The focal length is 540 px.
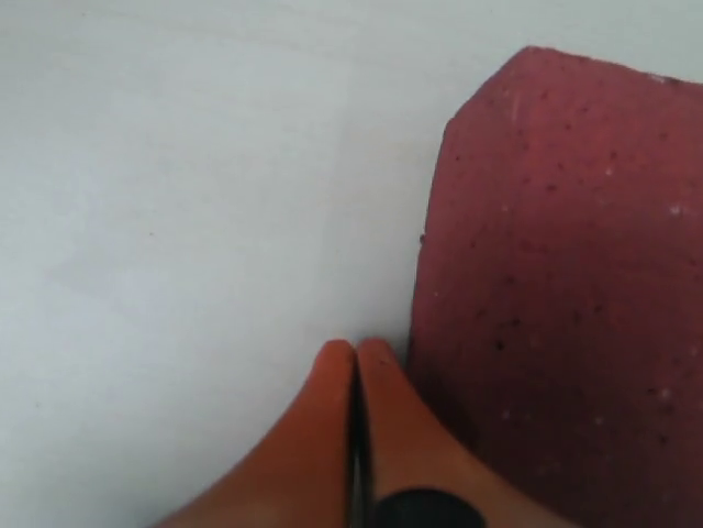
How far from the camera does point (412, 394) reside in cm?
9.1

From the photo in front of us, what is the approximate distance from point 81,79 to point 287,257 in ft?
0.217

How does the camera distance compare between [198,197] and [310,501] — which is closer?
[310,501]

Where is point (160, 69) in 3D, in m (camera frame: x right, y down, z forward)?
(-0.048, -0.043, 0.137)

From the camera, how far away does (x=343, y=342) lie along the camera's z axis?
0.114 m

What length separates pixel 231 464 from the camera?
130 millimetres

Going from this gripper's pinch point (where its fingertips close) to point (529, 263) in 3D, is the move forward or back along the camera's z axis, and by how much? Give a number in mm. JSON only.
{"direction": "back", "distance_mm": 26}

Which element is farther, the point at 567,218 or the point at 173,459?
the point at 173,459

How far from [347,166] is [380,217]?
0.053 feet

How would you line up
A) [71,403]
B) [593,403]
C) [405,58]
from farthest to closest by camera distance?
[405,58], [71,403], [593,403]

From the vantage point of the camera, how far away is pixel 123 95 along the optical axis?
13.5 cm

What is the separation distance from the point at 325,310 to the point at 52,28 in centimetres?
9.7

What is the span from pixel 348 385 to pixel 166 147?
0.256 feet

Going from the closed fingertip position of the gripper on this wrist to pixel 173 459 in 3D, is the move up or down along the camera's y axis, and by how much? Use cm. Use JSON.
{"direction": "down", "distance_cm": 1.9}

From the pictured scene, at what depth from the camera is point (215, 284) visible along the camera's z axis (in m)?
0.134

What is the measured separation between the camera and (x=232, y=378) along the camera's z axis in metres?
0.132

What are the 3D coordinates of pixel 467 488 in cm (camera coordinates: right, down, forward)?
(1.4, 3.0, 6.5)

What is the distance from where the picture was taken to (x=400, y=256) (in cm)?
14.3

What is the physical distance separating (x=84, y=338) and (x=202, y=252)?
3.3 centimetres

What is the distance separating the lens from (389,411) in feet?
0.281

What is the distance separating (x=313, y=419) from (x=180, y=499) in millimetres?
63

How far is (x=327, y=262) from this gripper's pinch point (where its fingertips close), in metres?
0.034

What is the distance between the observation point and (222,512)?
0.061 metres

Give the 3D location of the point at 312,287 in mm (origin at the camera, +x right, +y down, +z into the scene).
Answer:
(-10, 12, 138)

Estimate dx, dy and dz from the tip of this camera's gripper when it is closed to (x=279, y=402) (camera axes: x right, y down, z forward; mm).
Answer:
(-19, 8, 14)

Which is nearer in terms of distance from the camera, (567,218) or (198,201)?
(567,218)

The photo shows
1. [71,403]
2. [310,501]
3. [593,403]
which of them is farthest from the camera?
[71,403]
